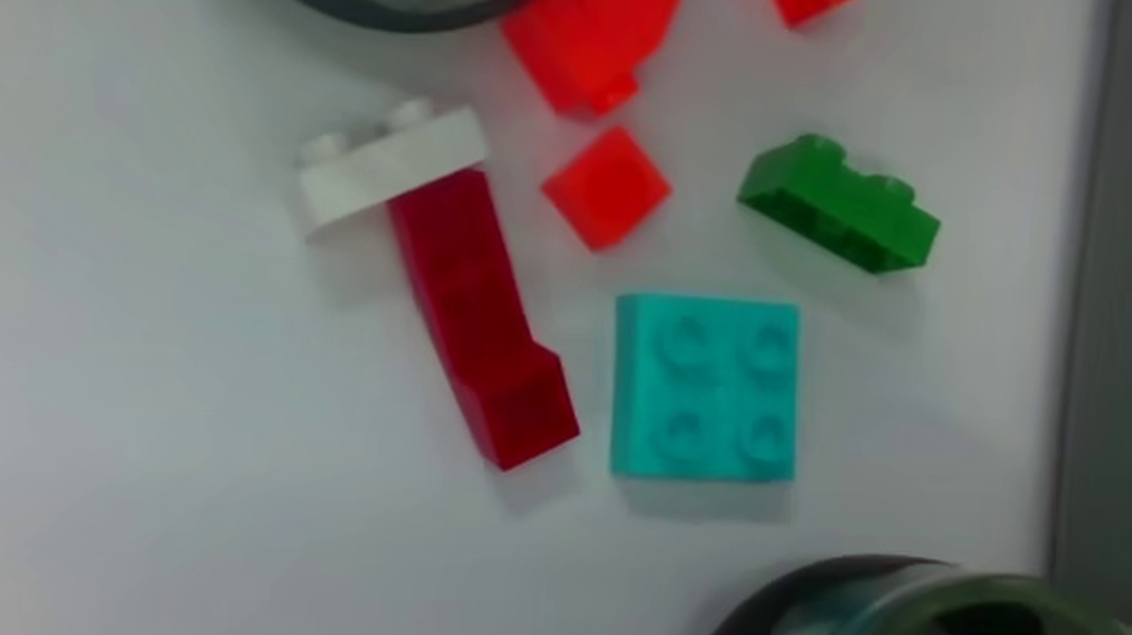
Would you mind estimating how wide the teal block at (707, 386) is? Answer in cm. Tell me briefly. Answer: Probably around 3 centimeters.
